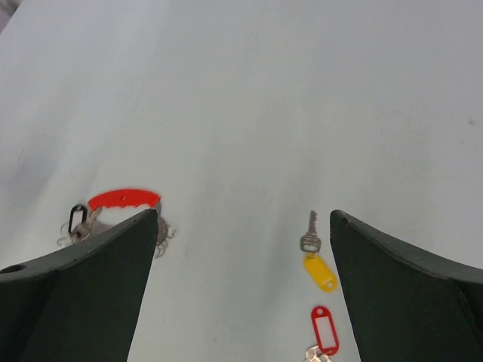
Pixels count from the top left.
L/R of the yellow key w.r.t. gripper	right
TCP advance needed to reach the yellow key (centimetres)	5.1
